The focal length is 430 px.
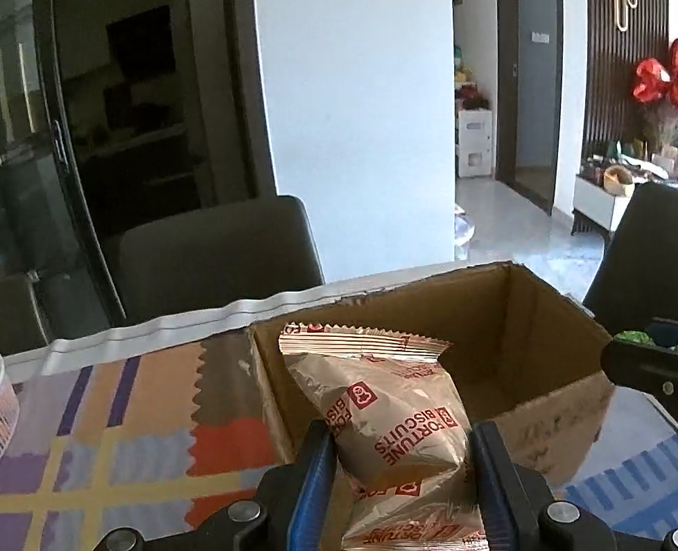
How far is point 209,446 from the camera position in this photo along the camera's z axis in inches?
16.06

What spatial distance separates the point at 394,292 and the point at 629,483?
27.9 centimetres

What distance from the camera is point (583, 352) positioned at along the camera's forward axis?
0.916 ft

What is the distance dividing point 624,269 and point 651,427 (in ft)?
1.528

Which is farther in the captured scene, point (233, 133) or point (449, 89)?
point (233, 133)

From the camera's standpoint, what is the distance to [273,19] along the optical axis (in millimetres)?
1098

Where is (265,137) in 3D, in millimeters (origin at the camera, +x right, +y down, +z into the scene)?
(-237, -430, 1272)

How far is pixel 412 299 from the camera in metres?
0.338

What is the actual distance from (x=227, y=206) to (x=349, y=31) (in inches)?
29.94

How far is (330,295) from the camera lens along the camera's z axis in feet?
2.106

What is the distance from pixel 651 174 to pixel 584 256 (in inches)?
25.72

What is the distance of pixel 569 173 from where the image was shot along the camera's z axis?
2355 mm

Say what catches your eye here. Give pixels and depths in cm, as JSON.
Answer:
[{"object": "open cardboard box", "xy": [554, 428], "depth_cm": 23.4}, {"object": "patterned tablecloth", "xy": [82, 464], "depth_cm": 39.6}]

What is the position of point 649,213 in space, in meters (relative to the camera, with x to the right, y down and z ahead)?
(0.578, -0.136, 0.646)

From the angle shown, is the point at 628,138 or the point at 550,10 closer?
the point at 628,138

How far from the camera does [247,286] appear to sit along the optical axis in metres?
0.751

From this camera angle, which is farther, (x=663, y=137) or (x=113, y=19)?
(x=113, y=19)

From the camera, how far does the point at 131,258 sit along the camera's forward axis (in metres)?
0.729
